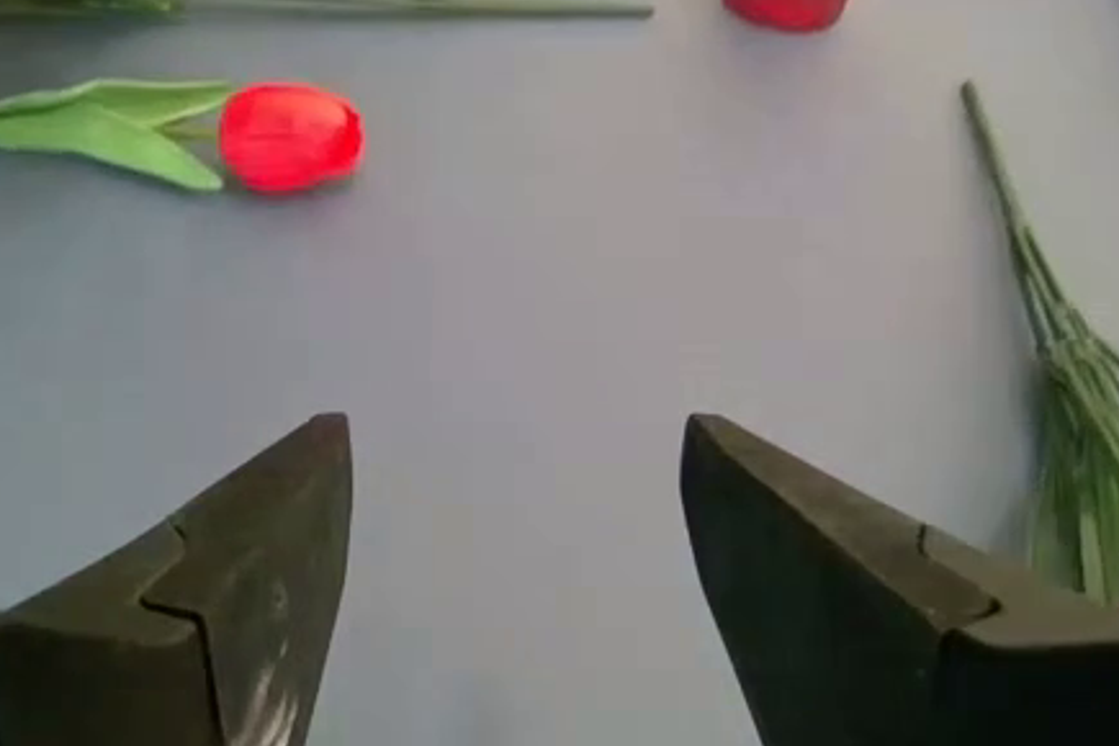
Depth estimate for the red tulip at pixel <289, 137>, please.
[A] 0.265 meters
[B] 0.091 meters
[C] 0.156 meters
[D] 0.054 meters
A
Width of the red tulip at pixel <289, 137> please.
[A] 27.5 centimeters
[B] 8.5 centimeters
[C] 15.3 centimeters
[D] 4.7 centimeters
D
